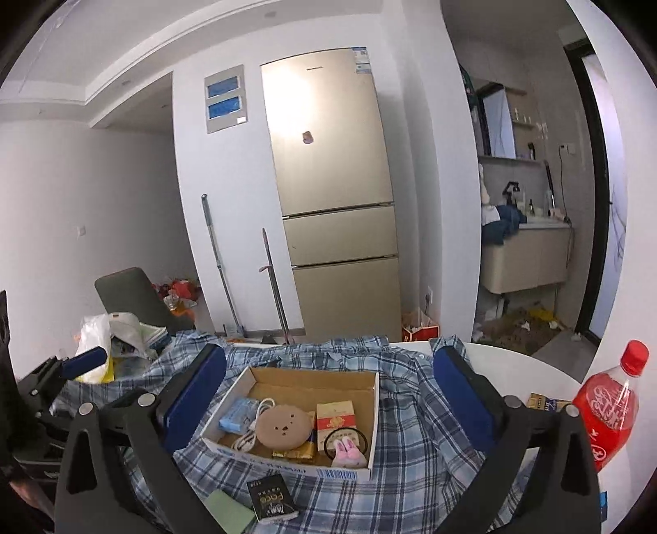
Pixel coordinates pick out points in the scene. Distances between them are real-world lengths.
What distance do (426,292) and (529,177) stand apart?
125.3cm

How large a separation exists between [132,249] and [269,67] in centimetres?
252.8

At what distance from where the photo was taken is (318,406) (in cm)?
35.0

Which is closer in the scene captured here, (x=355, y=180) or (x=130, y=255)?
(x=355, y=180)

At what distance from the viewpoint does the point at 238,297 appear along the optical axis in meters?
1.884

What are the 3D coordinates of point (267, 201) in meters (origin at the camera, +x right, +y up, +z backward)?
(-0.409, 0.488, -1.621)

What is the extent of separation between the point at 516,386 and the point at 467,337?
122.7cm

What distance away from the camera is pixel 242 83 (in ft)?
4.368

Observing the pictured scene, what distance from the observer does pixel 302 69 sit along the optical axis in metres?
0.891

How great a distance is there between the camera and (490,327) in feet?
5.184

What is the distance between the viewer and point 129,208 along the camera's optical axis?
7.249ft

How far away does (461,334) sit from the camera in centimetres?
138.8

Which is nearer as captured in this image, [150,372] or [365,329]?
[150,372]

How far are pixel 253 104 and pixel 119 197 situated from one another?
198.6 centimetres

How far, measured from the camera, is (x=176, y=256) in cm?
308.3

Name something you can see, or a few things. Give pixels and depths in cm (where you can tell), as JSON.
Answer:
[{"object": "red soda bottle", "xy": [609, 405]}, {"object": "blue plaid shirt", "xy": [414, 477], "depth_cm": 22.3}, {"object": "blue tissue pack", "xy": [236, 417], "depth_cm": 32.1}, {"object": "black booklet", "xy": [271, 496]}, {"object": "open cardboard box", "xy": [375, 415]}, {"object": "pink bunny hair tie", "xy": [347, 450]}]

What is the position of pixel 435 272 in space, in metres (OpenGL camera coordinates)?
(0.629, 0.013, -1.384)

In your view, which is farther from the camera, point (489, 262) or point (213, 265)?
point (213, 265)
